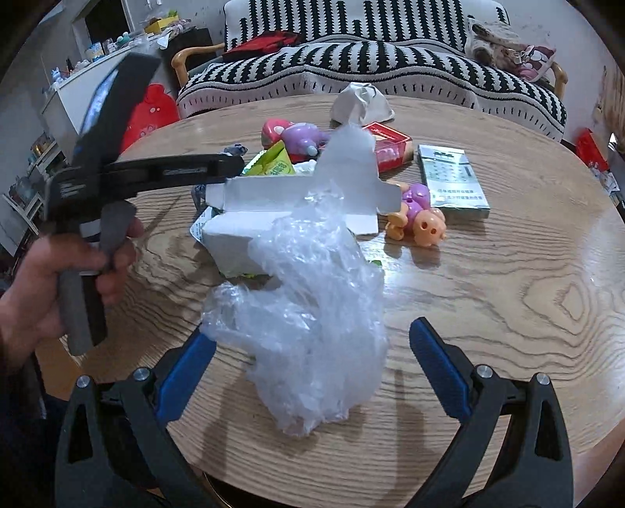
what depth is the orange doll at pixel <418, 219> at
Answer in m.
roughly 0.156 m
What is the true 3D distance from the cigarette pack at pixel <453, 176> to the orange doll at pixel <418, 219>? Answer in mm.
roughly 84 mm
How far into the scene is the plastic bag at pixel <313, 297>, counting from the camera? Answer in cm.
roughly 8.7 cm
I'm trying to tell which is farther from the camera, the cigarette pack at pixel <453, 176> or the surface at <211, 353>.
the cigarette pack at pixel <453, 176>
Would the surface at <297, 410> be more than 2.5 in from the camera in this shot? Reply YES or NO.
YES
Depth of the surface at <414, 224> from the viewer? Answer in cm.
roughly 16.0 cm
